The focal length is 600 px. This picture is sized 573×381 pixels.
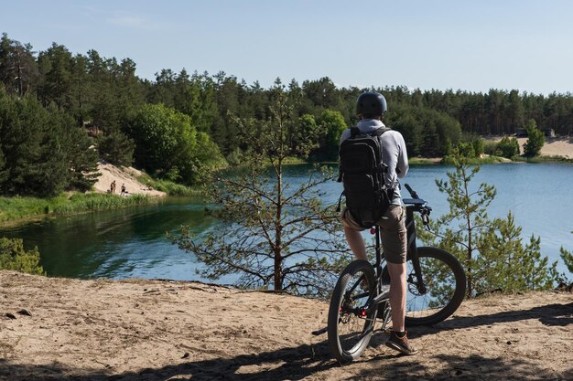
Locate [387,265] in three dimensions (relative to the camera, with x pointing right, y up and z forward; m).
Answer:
(0.85, -0.63, 5.09)

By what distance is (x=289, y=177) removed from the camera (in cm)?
7144

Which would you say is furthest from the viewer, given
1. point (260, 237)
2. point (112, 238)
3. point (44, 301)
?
point (112, 238)

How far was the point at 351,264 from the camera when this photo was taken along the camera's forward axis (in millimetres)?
5039

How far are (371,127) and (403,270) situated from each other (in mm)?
1236

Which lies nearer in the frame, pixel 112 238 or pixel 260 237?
pixel 260 237

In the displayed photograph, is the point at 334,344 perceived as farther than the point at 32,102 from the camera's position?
No

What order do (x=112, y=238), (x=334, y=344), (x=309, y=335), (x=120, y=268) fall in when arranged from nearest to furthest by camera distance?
(x=334, y=344) → (x=309, y=335) → (x=120, y=268) → (x=112, y=238)

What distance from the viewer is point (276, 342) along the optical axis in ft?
18.9

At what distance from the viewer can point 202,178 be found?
15219 mm

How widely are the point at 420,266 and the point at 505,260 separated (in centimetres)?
1199

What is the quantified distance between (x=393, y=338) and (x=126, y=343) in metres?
2.48

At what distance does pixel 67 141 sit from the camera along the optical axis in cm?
5622

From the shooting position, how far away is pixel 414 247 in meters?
5.60

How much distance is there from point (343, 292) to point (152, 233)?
3872 centimetres

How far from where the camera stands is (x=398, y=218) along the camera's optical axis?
4969 millimetres

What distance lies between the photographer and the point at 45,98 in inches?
3071

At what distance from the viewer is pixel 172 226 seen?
1761 inches

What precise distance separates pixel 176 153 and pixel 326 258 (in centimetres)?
6163

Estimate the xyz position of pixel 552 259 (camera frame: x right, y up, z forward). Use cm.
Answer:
(1353, -354, 3069)

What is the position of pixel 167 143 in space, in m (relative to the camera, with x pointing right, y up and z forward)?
(-14.65, 5.72, 73.94)

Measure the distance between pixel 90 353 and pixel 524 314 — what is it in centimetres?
448

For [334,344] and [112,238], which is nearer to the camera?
[334,344]
